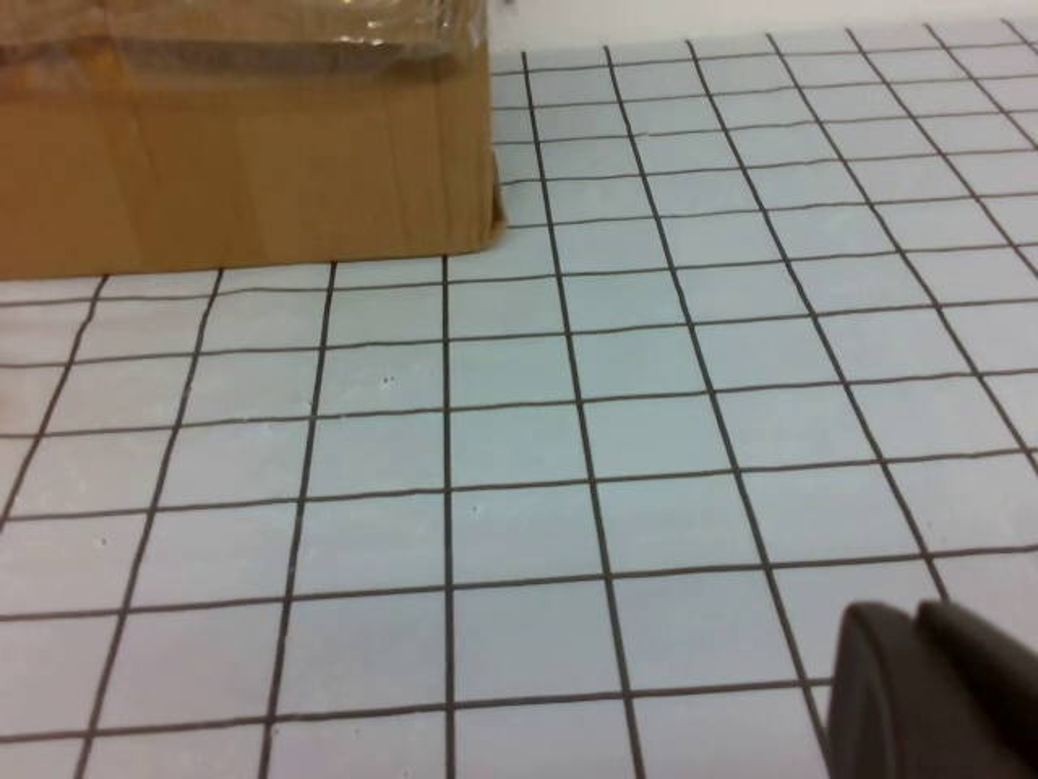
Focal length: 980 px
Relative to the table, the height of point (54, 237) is 2 cm.
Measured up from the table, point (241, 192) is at 4 cm.
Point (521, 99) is 0 cm above the table.
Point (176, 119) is 7 cm above the table.
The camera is 24 cm above the table.
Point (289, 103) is 8 cm above the table.
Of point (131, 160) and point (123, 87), point (123, 87) is higher.
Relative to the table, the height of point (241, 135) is 7 cm.
